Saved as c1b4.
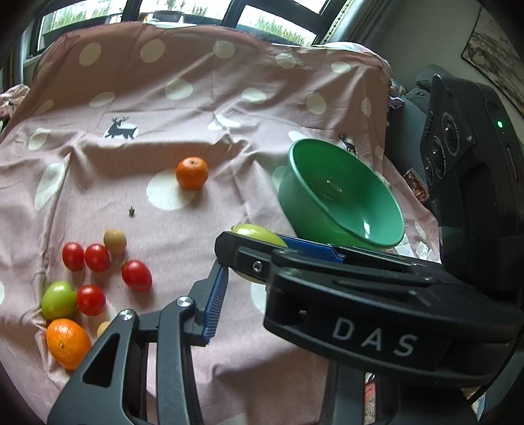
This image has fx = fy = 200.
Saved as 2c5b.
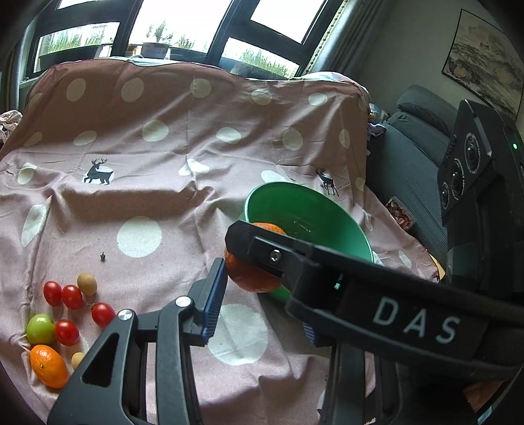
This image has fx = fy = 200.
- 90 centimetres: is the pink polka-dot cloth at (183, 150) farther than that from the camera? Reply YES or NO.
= NO.
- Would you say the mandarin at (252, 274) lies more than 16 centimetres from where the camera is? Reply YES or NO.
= NO.
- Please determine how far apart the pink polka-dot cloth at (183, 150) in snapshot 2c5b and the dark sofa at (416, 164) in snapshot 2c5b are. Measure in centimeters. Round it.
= 84
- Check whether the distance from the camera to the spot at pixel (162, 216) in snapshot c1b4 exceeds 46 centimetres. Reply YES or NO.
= NO.
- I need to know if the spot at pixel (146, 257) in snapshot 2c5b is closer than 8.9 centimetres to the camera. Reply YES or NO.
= NO.
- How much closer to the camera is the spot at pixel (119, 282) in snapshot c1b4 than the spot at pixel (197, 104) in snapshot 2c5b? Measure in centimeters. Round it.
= 32
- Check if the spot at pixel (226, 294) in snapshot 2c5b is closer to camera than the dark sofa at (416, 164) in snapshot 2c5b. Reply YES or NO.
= YES.
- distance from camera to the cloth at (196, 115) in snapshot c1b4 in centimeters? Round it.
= 36
